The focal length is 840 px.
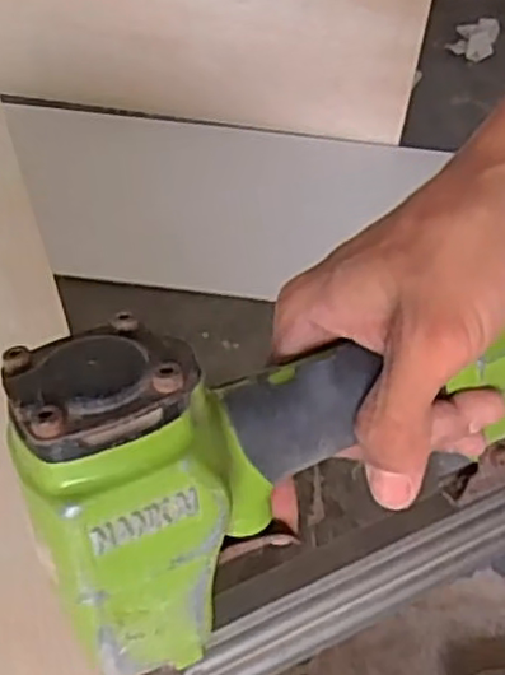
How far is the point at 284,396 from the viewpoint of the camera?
28.7cm

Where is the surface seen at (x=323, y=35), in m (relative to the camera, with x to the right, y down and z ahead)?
(0.127, -0.532, 1.434)

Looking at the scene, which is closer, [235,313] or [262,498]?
[262,498]

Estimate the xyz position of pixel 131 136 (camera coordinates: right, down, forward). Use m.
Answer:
(-0.226, -0.375, 1.532)

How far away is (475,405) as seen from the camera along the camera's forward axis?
1.013 ft

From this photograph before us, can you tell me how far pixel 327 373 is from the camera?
11.31 inches

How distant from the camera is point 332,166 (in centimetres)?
152.1

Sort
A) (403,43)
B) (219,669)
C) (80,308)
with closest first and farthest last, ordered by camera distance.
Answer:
(219,669), (80,308), (403,43)

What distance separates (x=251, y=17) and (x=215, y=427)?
1.300 m

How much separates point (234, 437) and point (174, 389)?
0.040 metres

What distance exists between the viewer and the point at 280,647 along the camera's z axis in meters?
0.344

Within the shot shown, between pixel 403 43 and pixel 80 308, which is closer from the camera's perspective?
pixel 80 308

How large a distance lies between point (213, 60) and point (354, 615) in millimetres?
1291

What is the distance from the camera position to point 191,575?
0.271 meters

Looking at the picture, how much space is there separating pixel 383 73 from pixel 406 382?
4.209 ft

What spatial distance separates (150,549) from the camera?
0.845 feet

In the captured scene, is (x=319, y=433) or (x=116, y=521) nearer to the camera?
(x=116, y=521)

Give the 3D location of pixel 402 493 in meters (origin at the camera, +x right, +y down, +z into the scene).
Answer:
(0.051, 0.052, 0.298)

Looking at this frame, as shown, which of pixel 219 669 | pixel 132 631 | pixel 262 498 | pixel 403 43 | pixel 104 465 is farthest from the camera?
pixel 403 43

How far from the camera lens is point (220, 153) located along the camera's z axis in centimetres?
152.7

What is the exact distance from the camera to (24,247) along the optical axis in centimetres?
49.2

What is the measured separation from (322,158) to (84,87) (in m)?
0.469

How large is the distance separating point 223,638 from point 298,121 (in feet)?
4.310
